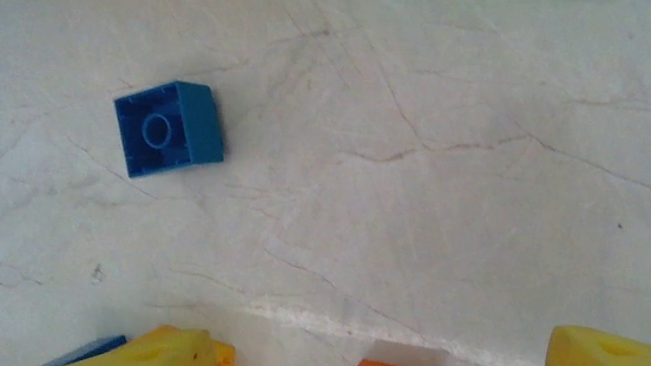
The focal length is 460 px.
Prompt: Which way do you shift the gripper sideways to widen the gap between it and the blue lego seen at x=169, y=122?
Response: right

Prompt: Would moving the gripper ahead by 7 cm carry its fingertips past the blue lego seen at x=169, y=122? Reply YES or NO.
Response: NO.

